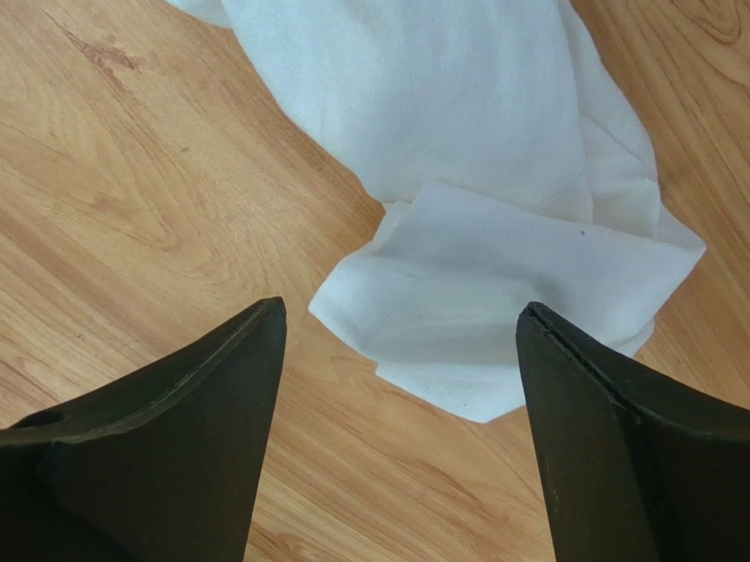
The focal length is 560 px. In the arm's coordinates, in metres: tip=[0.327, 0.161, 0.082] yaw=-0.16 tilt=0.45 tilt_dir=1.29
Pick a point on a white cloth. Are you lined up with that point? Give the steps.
White cloth: pixel (413, 37)
Where the gripper would land: (391, 218)
Error right in the image ~ 0.007 m
Error up in the image ~ 0.066 m
Image right, in the arm's axes = (cos(yaw), sin(yaw)) = (cos(-0.16), sin(-0.16)) = (0.987, -0.159)
Image up, in the arm's axes = (-sin(yaw), cos(yaw)) = (0.159, 0.987)
Move = error right * image right + error up * image up = 0.007 * (0.987, -0.159) + 0.066 * (0.159, 0.987) = (0.017, 0.064) m
Goal = tip + move = (0.327, 0.161) + (0.017, 0.064) = (0.344, 0.225) m
Length of the move = sqrt(0.017**2 + 0.064**2) = 0.066 m
Lined up (within 0.02 m)? 0.066 >= 0.02, so no
